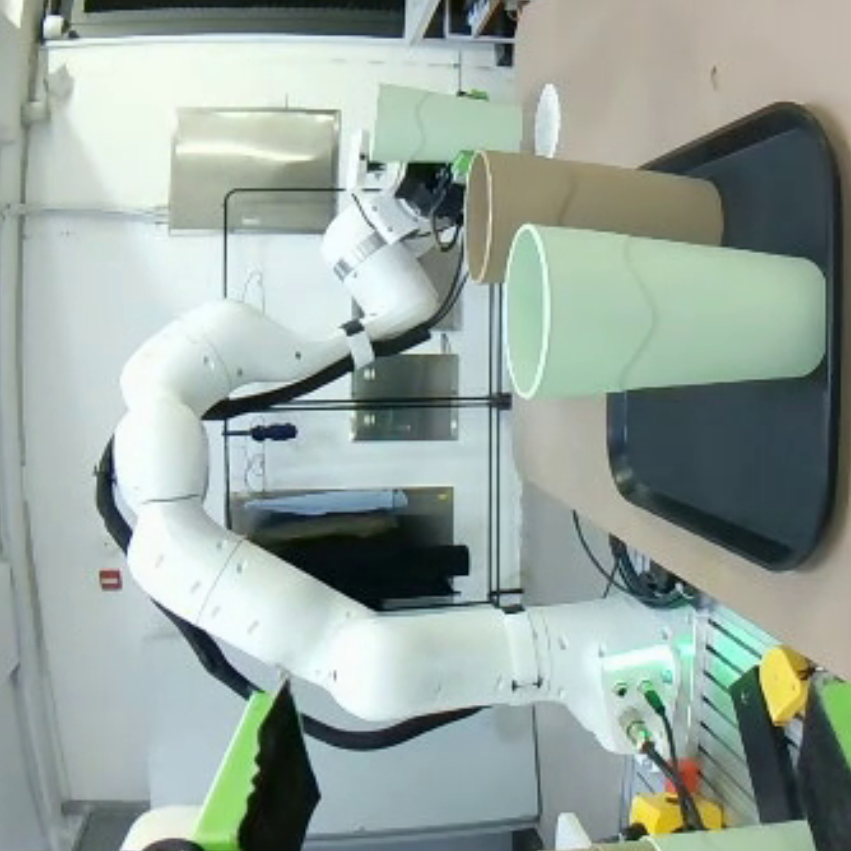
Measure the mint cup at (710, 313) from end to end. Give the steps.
True size ≈ 17.1 cm
Endpoints: (505, 313), (826, 313)
Apparent size = 826 - 505 = 321 px
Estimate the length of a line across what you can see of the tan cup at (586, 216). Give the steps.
True size ≈ 16.9 cm
Endpoints: (464, 216), (722, 216)
Apparent size = 722 - 464 = 258 px
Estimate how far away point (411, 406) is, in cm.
423.4
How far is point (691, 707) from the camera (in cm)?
96.3
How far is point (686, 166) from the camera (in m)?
0.616
